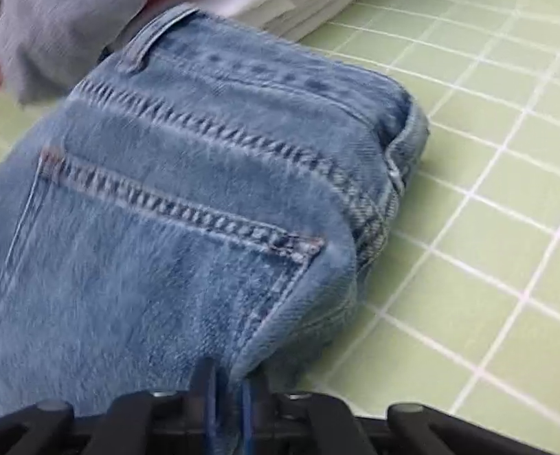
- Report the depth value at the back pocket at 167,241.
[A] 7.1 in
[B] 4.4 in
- A
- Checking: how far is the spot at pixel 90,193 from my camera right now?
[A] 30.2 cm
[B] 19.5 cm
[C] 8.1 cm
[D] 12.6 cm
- B
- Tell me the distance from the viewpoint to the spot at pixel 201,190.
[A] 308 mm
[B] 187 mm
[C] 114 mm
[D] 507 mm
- B
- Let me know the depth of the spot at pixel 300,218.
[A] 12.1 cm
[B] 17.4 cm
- B
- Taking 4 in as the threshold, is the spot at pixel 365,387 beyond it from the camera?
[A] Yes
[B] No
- A
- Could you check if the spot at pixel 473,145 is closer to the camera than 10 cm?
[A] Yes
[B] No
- B
